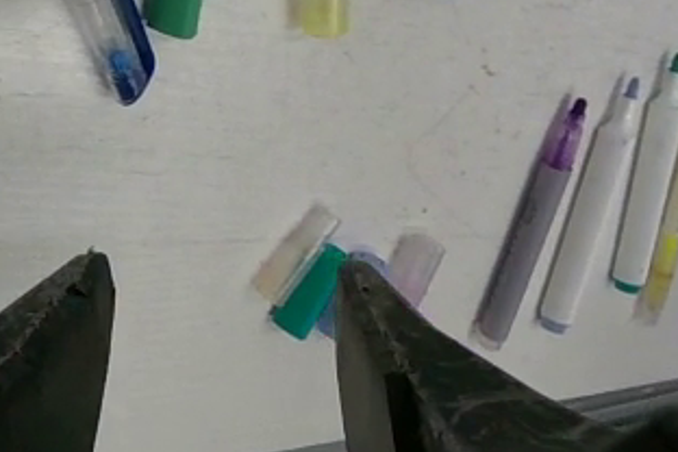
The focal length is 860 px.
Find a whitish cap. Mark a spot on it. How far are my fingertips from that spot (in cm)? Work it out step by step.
Where the fingertips would meet: pixel (220, 278), depth ≈ 14.9 cm
Whitish cap: pixel (294, 250), depth ≈ 26.7 cm
Ahead = object depth - fingertip depth = 26.7 - 14.9 = 11.8 cm
Right of the fingertips ≈ 1.9 cm
Down from the fingertips ≈ 0.5 cm
Total distance = √(ahead² + right² + down²) = √(11.8² + 1.9² + 0.5²) = 12.0 cm
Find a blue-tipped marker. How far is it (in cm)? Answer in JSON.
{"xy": [592, 207], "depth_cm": 32.2}
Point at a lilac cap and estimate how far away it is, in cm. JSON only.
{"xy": [413, 268], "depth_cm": 29.4}
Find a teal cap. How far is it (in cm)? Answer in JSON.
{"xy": [309, 292], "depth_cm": 27.1}
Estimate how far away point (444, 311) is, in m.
0.324
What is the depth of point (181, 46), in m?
0.214
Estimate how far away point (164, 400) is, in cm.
27.4
